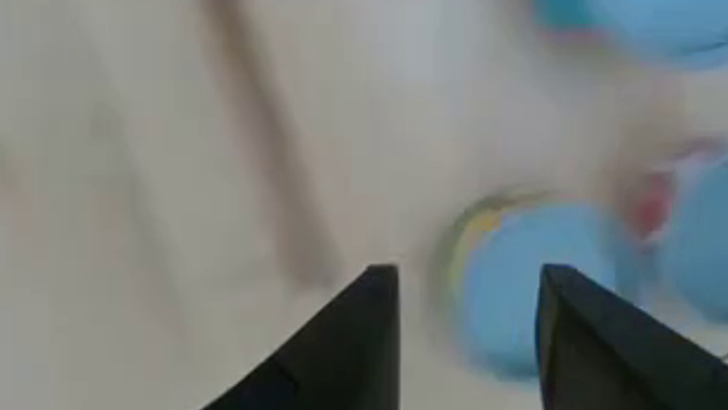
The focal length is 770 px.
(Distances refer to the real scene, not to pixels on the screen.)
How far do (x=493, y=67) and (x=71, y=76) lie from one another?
161mm

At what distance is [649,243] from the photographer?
0.897 feet

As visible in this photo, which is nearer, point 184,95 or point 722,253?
point 722,253

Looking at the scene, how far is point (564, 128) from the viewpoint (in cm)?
28.0

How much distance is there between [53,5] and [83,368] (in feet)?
0.486

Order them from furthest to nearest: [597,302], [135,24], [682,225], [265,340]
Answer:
[265,340] > [135,24] > [682,225] > [597,302]

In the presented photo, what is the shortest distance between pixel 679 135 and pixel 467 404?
13.3 cm

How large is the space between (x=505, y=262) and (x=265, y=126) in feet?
0.369

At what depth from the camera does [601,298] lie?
0.093 metres

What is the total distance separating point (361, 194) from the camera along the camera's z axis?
10.94 inches

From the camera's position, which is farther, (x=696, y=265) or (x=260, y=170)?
(x=260, y=170)

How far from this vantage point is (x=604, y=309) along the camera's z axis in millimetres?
89

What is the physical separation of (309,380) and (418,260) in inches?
8.47

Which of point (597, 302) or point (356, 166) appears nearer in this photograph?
point (597, 302)

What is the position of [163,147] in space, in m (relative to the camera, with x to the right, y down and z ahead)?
(-0.079, -0.023, 0.309)

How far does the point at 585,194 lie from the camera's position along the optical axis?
0.943ft

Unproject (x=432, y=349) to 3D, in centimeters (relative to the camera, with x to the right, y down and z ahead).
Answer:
(2.7, 5.5, 29.6)

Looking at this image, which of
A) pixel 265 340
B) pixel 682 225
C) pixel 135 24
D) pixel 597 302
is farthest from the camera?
pixel 265 340

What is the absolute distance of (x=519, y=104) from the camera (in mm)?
276

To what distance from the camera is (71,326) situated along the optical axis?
32.4 cm

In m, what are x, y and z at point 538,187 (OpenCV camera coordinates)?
(0.065, -0.007, 0.284)

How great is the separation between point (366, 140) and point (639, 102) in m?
0.105

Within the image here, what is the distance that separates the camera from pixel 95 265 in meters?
0.318
